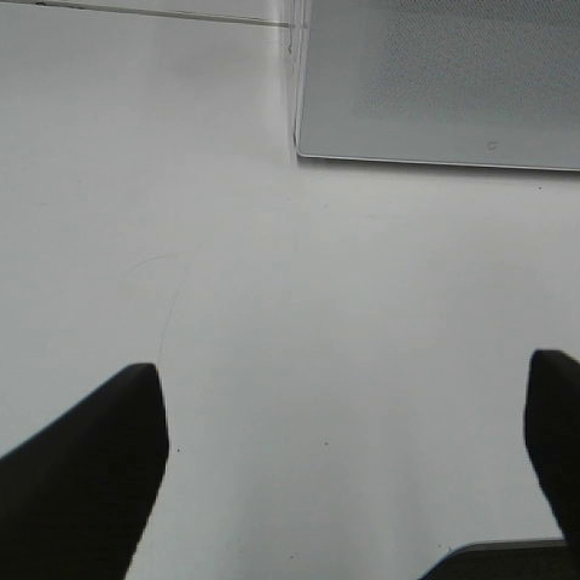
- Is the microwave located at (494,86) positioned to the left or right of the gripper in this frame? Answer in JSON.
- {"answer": "right"}
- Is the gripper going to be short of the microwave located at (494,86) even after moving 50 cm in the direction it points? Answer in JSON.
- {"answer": false}
